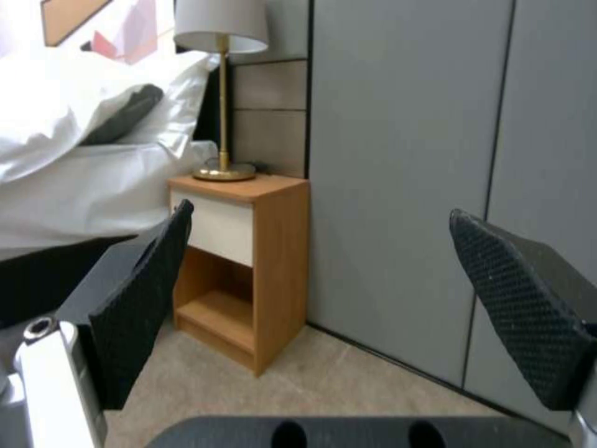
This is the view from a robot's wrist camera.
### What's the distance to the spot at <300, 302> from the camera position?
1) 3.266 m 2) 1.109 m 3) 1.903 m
2) 1.109 m

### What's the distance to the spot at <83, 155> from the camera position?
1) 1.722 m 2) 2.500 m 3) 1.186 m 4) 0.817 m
4) 0.817 m

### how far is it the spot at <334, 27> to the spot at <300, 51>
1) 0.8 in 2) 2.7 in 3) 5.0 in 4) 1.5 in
3) 5.0 in

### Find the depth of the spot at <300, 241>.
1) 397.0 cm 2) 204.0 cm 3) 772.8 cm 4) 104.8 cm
4) 104.8 cm

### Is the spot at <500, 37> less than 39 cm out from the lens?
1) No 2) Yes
1) No

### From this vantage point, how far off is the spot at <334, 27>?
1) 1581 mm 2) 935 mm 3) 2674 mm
2) 935 mm

